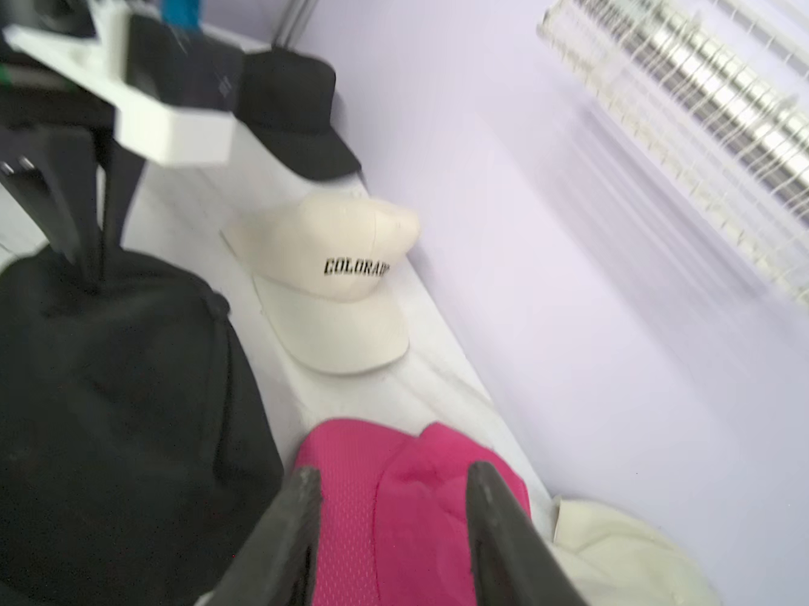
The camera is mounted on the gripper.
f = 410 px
the black cap at (x=290, y=81) width estimate: 0.13 m
estimated depth of the black cap at (x=290, y=81): 0.56 m
